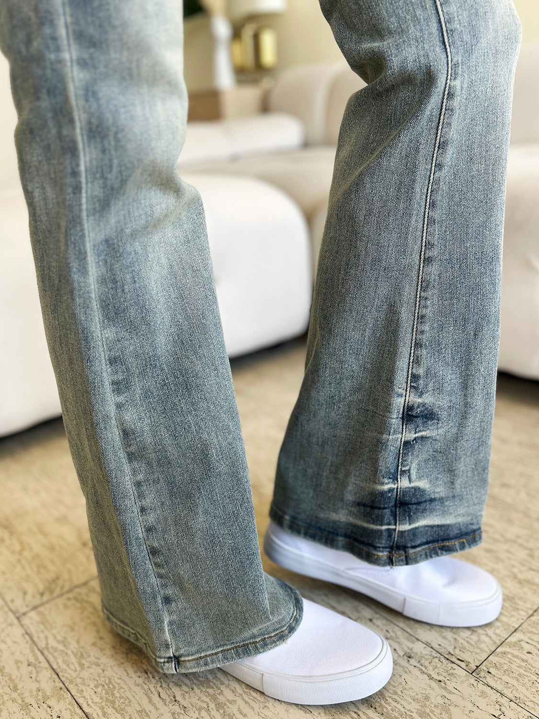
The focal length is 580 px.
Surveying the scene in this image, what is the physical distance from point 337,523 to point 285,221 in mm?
741

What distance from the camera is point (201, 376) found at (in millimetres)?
407

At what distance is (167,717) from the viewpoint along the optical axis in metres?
0.47

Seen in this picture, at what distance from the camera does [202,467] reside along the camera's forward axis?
420 mm

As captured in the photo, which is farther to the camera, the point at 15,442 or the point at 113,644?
the point at 15,442

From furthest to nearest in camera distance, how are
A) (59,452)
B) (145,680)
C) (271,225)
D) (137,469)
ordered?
(271,225), (59,452), (145,680), (137,469)

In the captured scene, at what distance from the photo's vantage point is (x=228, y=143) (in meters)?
1.96

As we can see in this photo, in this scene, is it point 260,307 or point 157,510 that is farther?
point 260,307

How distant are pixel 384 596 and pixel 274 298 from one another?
0.70 m

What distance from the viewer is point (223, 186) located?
1122 mm

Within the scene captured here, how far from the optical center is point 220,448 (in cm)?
42

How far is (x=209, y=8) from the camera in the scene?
3.44 metres

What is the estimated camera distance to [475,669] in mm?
494

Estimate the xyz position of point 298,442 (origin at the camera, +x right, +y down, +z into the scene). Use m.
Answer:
(0.03, 0.08, 0.54)

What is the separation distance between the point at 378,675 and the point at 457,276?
327 millimetres

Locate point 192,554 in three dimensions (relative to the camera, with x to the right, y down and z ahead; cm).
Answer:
(-6, 15, 44)

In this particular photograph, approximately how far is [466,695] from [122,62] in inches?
20.5

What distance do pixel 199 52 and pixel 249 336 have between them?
10.0 ft

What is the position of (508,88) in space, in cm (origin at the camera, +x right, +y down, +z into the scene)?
(18, -21, 44)

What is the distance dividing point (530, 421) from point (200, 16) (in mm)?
3386

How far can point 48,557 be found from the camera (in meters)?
0.69

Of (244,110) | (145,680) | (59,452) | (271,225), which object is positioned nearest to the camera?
(145,680)

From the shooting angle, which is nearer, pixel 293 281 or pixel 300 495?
pixel 300 495
